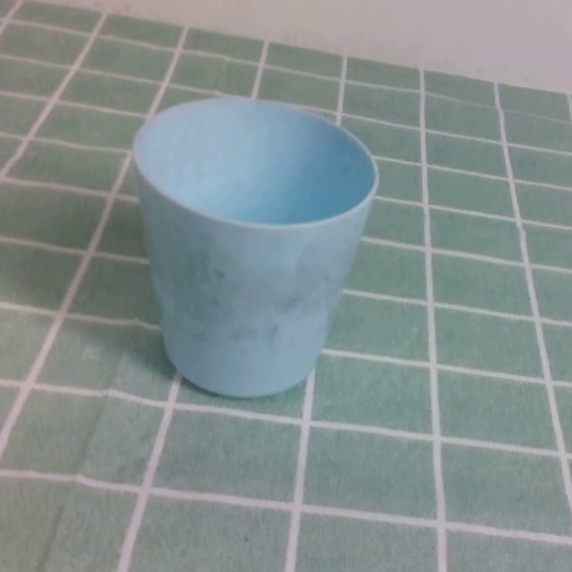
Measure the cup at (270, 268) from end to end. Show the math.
Physical size: about 10.7 cm
Opposite edges: (246, 99), (287, 388)
Size in the image = sqrt((287 - 246)^2 + (388 - 99)^2) = 292 px
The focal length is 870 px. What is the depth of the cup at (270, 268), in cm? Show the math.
Distance = focal length * physical size / size in the image = 870 * 10.7 / 292 = 31.9 cm
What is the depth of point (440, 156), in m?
0.512
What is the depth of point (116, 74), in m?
0.512
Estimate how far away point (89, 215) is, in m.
0.403
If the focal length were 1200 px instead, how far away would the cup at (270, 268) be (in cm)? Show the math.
Distance = focal length * physical size / size in the image = 1200 * 10.7 / 292 = 44.0 cm
